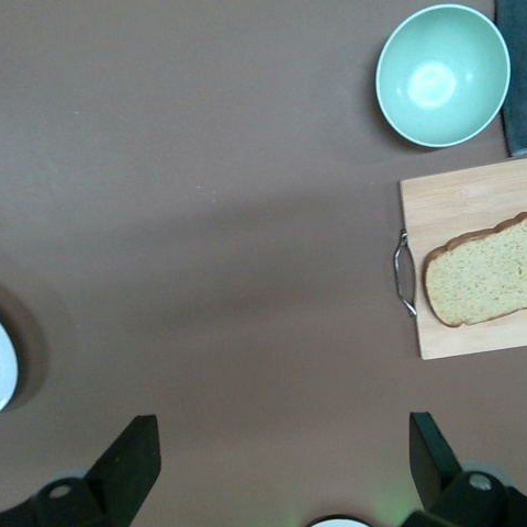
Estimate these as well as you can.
How far left/right, up/down and in/out from the fingertips is the cutting board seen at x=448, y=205?
(A) 17.4 cm left / 9.0 cm down / 34.9 cm forward (B) 17.4 cm left / 9.0 cm up / 34.9 cm forward (C) 17.4 cm right / 9.0 cm down / 34.9 cm forward (D) 17.4 cm right / 9.0 cm up / 34.9 cm forward
(D) 17.4 cm right / 9.0 cm up / 34.9 cm forward
how far is the blue bowl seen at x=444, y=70 away from the gripper tips
(A) 43.0 cm (B) 20.1 cm
(A) 43.0 cm
